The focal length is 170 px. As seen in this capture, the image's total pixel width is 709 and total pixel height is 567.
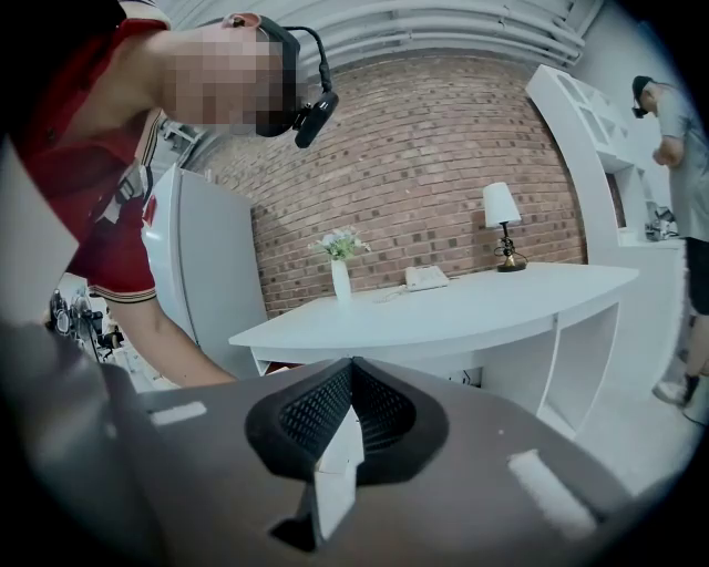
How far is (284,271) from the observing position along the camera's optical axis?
41.88 inches

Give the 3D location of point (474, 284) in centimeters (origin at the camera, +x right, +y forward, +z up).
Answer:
(44.9, 54.3, -2.3)

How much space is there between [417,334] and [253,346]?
0.421 m

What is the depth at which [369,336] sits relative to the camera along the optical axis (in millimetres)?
330

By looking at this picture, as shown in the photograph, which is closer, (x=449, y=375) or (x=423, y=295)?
(x=423, y=295)

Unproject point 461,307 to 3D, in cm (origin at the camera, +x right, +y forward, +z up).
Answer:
(26.0, 36.1, -7.1)

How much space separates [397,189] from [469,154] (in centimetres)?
48.6

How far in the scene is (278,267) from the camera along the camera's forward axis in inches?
42.23

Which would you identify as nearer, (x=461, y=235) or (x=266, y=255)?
(x=461, y=235)

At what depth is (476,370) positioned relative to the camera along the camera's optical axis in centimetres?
68.5

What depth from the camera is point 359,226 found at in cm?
91.0

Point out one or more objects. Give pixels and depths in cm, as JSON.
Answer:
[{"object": "lamp", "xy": [501, 223], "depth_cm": 56.6}, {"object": "desk", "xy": [443, 311], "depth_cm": 36.6}, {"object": "vase", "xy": [341, 278], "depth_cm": 76.8}, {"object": "telephone", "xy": [427, 278], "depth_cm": 65.2}]

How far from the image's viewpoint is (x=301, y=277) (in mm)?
1033

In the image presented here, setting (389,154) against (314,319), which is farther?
(389,154)

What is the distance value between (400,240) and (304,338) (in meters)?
0.696

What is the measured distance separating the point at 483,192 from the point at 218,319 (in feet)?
4.657

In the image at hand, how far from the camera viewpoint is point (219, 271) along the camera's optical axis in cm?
74.6

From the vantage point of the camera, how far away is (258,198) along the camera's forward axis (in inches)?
42.21
